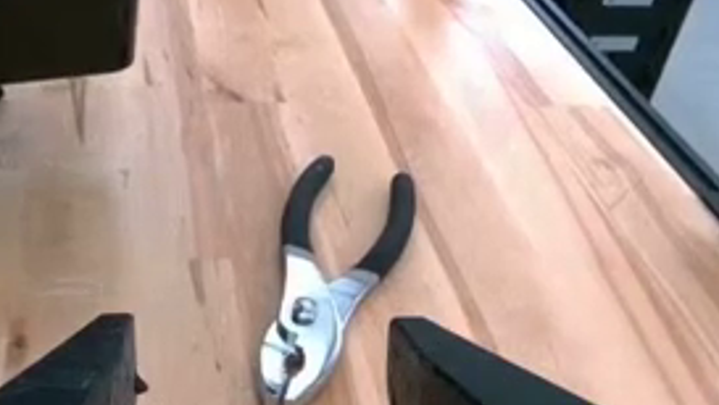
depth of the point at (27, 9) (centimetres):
30.8
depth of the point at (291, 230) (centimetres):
35.6
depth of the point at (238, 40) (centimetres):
50.5
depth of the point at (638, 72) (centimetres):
82.8
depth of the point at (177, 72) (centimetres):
46.5
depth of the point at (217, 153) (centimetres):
40.6
